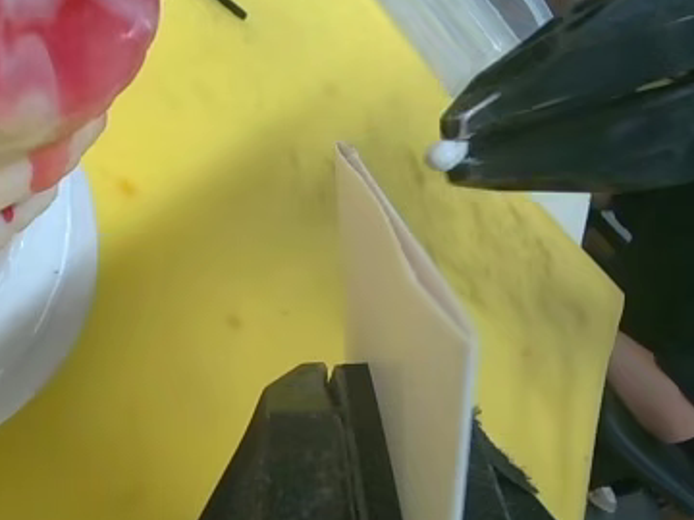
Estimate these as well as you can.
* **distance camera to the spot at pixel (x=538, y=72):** 4.6 inches
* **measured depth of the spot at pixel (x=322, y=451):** 2.4 inches
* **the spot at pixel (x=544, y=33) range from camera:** 4.9 inches
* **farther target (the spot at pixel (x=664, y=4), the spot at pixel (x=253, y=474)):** The spot at pixel (x=664, y=4)
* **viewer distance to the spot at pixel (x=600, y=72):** 4.7 inches
